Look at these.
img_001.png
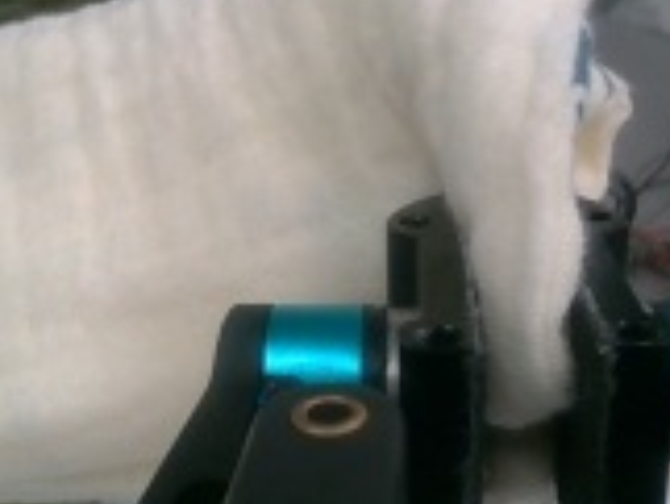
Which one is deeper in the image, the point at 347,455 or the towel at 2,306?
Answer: the towel at 2,306
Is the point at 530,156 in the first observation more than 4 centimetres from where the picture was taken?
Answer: yes
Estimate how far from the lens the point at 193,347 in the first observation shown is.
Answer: 14.7 centimetres
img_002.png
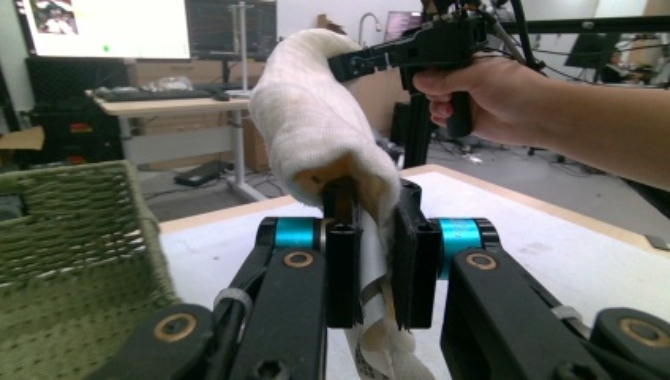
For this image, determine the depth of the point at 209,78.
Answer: 233.7 centimetres
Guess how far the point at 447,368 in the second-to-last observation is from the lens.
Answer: 7.9 centimetres
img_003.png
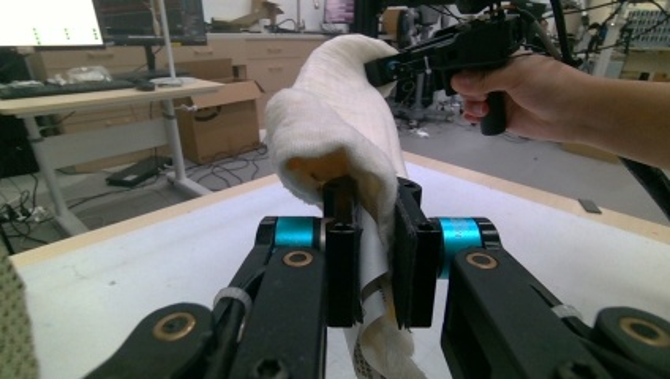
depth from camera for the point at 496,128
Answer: 34.5 centimetres
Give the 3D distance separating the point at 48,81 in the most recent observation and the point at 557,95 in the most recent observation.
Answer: 177.4 centimetres
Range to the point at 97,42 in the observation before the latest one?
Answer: 146.3 centimetres
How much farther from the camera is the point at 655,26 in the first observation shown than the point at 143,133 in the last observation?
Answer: 45.4 centimetres
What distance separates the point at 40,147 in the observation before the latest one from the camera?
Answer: 202.4 centimetres
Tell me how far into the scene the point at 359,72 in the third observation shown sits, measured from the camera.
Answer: 31.4 centimetres
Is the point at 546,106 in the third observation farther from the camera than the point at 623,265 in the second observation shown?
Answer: no
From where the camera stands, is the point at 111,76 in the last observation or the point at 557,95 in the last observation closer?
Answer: the point at 557,95 in the last observation
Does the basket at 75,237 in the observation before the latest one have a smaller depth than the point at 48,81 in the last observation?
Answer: yes
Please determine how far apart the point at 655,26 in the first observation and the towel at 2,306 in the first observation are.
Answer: 240.9 centimetres
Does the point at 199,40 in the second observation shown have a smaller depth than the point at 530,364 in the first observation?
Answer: no
